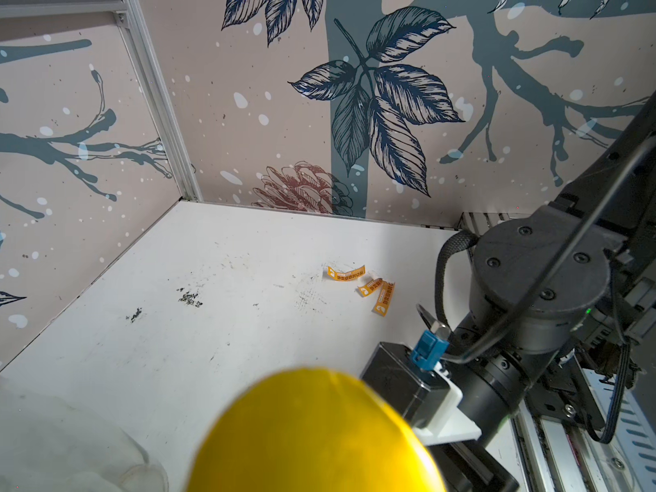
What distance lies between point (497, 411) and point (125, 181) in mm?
738

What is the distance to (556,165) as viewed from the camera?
573 millimetres

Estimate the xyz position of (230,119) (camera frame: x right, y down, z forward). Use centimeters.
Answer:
(-23.0, -27.7, 61.9)

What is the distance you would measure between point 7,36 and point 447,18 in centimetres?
67.2

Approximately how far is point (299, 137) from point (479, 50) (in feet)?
1.137

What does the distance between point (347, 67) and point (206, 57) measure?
0.974ft

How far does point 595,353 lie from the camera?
0.412m

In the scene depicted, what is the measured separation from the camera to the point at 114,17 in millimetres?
509

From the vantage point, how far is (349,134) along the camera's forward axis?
23.15 inches

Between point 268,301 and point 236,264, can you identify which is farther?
point 236,264

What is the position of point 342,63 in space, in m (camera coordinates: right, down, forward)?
(0.023, -0.311, 0.502)

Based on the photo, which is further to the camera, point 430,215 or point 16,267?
point 430,215

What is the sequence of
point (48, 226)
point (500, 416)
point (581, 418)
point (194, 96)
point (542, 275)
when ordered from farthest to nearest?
point (194, 96)
point (48, 226)
point (581, 418)
point (500, 416)
point (542, 275)

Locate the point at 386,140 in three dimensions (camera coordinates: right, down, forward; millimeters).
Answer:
(117, -205, 585)

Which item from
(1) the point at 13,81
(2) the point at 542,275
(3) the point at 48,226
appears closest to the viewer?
(2) the point at 542,275

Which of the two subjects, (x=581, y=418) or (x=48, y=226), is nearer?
(x=581, y=418)

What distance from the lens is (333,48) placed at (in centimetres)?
48.8

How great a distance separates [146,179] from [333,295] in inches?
21.27

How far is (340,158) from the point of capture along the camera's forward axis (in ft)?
2.067

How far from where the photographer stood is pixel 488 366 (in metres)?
0.204

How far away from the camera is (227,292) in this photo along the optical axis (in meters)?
0.495

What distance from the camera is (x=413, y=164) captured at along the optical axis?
0.611m

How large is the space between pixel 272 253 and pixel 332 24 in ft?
1.319
